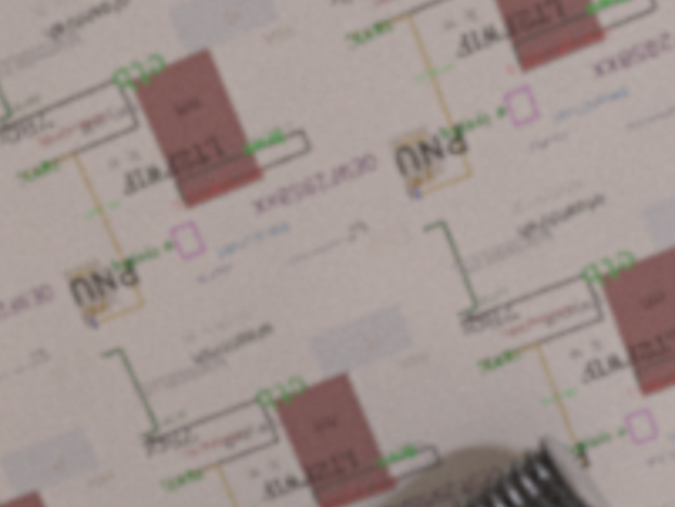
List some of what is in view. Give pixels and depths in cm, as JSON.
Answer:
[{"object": "book", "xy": [394, 246], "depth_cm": 20.5}]

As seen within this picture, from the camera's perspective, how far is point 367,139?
201mm

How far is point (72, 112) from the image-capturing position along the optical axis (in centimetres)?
20.1

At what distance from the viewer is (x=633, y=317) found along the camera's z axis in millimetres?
207

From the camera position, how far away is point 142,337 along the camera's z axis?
20.9 centimetres

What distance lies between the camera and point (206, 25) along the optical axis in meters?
0.20

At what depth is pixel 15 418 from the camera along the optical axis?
0.21 m
